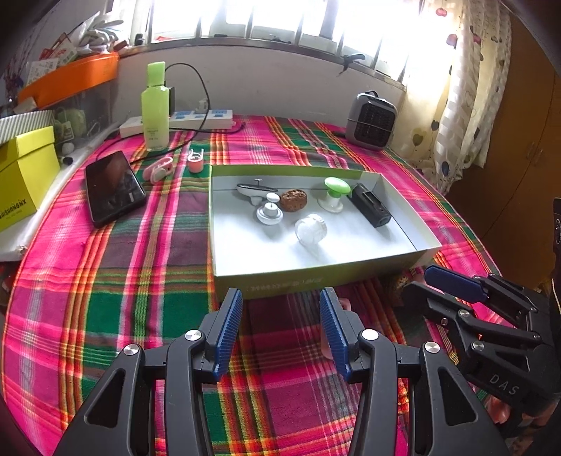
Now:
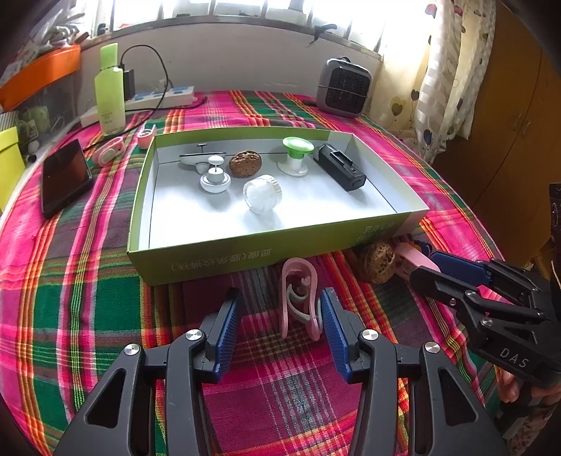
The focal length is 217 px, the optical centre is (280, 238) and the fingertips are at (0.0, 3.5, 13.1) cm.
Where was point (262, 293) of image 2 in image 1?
[311, 311]
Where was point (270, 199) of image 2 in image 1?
[318, 235]
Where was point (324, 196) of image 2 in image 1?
[357, 232]
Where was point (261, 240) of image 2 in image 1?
[315, 271]
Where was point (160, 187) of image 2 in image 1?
[218, 213]
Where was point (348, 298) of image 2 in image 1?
[376, 322]
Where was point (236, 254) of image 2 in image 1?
[297, 280]
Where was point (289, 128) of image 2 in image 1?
[328, 168]
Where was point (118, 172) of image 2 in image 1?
[171, 192]
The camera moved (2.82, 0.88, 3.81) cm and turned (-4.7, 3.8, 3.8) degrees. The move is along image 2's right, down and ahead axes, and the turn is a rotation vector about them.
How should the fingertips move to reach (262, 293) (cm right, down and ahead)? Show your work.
Match in image 1: (311, 311)
Lens distortion: small
Without the rotation = (311, 311) rotated by (4.7, -3.8, -3.8) degrees = (300, 290)
Shift in x = 300 - 262 = 38 px
Pixels from centre = 300 - 280 = 20 px
Depth = (focal length * move right - pixels from centre * move ahead) / shift = (217 * 2.82 - 20 * 3.81) / 38 = (611.94 - 76.2) / 38 = 535.74 / 38 = 14.1 cm
Right of the camera = (x - centre x) * depth / focal length = (262 - 280) * 14.1 / 217 = -1.2 cm
Down from the camera = (y - centre y) * depth / focal length = (293 - 238) * 14.1 / 217 = 3.6 cm
Offset = (right, down, depth) - fingertips = (-1.2, 3.6, 14.1) - (0.0, 3.5, 13.1) = (-1.2, 0.1, 1.0) cm
Between the fingers? maybe
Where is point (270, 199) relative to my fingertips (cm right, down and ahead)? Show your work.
Match in image 1: (318, 235)
Lens distortion: small
Without the rotation = (318, 235) rotated by (4.7, -3.8, -3.8) degrees = (303, 215)
Shift in x = 303 - 270 = 33 px
Pixels from centre = 303 - 280 = 23 px
Depth = (focal length * move right - pixels from centre * move ahead) / shift = (217 * 2.82 - 23 * 3.81) / 33 = (611.94 - 87.63) / 33 = 524.31 / 33 = 15.9 cm
Right of the camera = (x - centre x) * depth / focal length = (270 - 280) * 15.9 / 217 = -0.7 cm
Down from the camera = (y - centre y) * depth / focal length = (199 - 238) * 15.9 / 217 = -2.9 cm
Offset = (right, down, depth) - fingertips = (-0.7, -2.9, 15.9) - (0.0, 3.5, 13.1) = (-0.7, -6.4, 2.8) cm
Between the fingers? no
